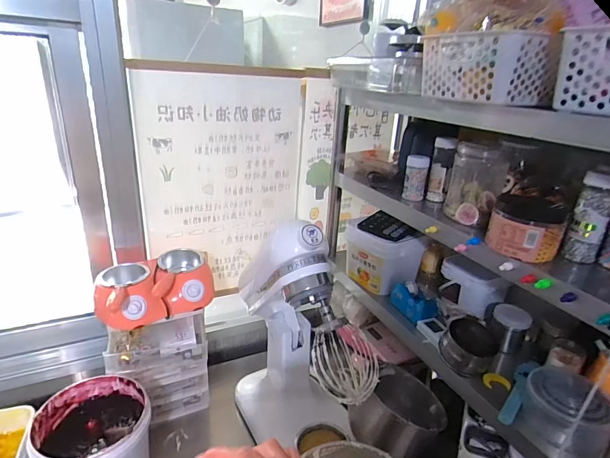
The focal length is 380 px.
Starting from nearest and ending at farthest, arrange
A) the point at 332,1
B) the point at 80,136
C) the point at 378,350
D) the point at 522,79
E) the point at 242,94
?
the point at 522,79 < the point at 80,136 < the point at 242,94 < the point at 378,350 < the point at 332,1

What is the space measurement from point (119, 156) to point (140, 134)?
0.070m

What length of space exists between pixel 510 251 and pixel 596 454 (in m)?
0.305

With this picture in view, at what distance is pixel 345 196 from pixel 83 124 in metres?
0.684

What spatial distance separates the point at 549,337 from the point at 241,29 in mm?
2054

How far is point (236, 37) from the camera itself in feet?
6.929

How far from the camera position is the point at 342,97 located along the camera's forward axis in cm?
93.8

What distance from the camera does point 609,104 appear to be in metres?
0.451

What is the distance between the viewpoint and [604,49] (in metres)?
0.443

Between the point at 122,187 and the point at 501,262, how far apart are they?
2.498ft

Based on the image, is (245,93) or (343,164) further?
(343,164)

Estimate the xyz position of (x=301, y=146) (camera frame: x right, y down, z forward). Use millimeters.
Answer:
(-8, -220, 1011)

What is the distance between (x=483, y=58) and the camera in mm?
533

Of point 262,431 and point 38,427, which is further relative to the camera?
point 262,431

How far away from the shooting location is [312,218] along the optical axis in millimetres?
1097

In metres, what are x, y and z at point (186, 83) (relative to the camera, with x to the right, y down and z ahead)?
(-0.264, -0.323, 0.845)

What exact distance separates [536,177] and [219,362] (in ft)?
3.039

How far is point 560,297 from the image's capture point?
495mm

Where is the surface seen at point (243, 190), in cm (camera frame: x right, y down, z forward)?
(-15.9, -9.9, 98.2)

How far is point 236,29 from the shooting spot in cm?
210.6

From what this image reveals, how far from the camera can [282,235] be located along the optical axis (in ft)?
2.589

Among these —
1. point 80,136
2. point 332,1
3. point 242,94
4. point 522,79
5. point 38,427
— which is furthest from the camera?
point 332,1

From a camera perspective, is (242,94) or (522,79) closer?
(522,79)
